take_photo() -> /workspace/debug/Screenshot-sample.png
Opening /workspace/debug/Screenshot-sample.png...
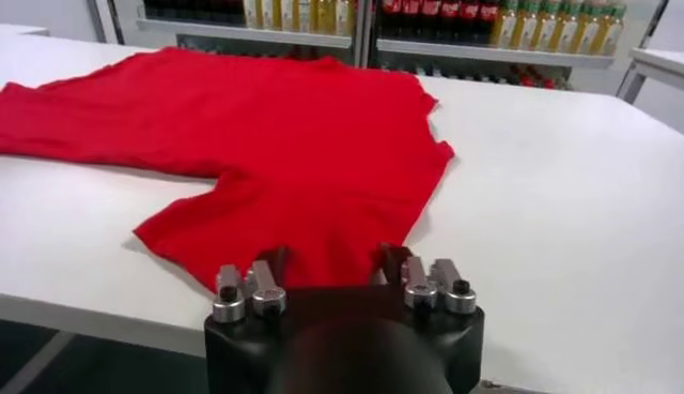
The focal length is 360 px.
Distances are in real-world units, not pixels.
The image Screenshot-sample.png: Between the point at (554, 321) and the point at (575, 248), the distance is 7 centimeters.
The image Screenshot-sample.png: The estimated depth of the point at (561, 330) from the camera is 19 centimeters.
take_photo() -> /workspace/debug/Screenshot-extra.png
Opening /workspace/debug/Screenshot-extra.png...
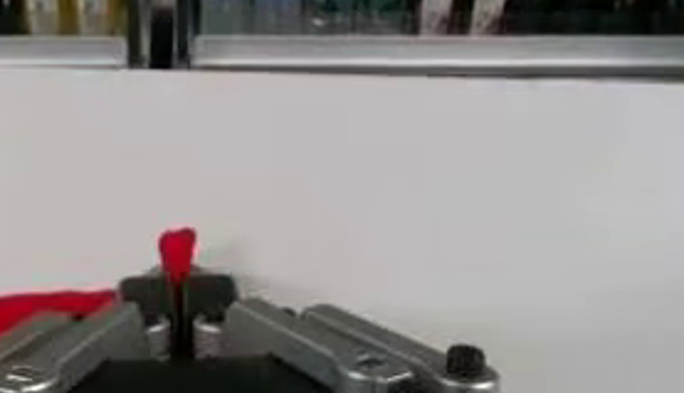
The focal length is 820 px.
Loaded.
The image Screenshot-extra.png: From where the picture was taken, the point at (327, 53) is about 115 centimeters away.
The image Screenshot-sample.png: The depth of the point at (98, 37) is 215 centimeters.
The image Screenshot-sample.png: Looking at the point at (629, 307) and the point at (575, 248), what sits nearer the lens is the point at (629, 307).
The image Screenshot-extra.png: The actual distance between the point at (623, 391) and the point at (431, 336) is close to 5 centimeters.
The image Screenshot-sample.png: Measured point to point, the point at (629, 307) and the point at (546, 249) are 5 centimeters apart.
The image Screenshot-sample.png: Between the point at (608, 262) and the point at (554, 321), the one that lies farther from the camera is the point at (608, 262).
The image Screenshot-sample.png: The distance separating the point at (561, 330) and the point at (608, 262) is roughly 7 centimeters.
